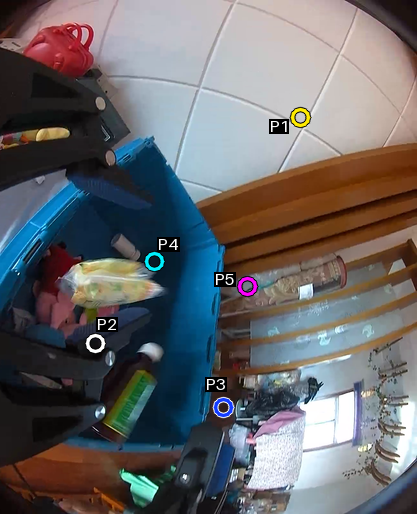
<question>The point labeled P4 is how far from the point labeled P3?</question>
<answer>Somewhere around 297.2 centimetres.</answer>
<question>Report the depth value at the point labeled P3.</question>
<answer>Somewhere near 242.2 centimetres.</answer>
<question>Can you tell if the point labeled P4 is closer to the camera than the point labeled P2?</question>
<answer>No.</answer>
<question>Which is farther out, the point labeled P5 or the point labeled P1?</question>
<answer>The more distant is the point labeled P5.</answer>
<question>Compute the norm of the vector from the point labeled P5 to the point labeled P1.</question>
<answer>Approximately 89.8 centimetres.</answer>
